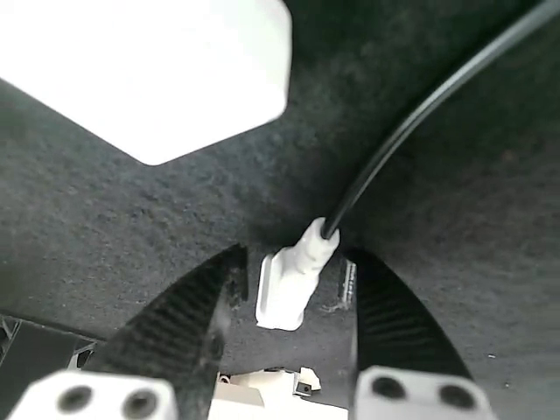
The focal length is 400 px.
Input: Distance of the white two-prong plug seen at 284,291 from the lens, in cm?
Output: 12.0 centimetres
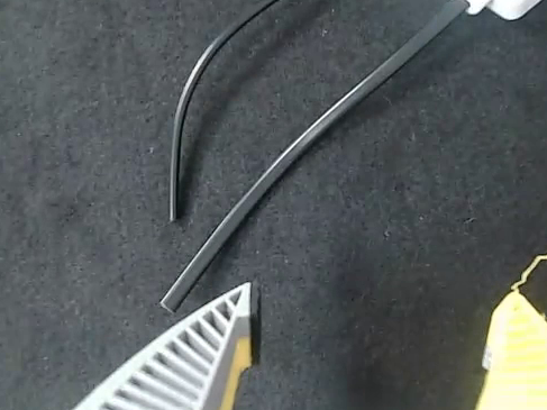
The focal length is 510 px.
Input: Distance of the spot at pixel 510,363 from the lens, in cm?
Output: 10.1 centimetres
